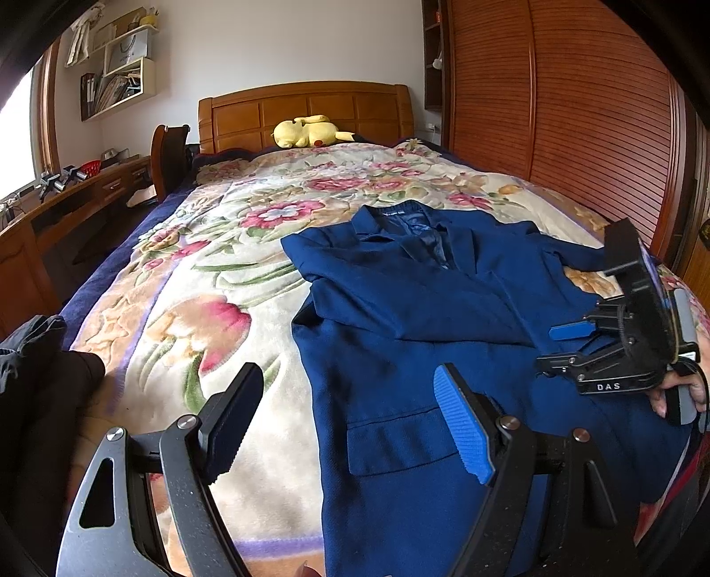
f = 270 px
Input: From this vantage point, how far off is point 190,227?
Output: The camera is 61.2 cm from point 190,227.
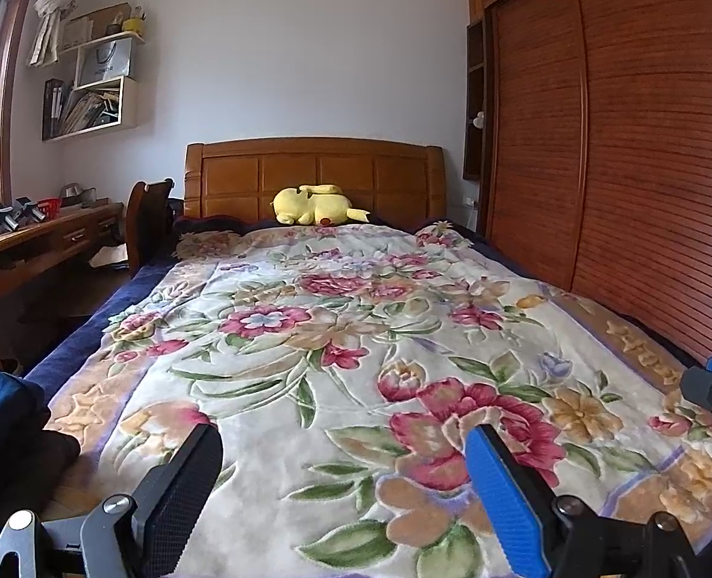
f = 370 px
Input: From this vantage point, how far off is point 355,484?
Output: The camera is 38.6 cm from point 355,484.
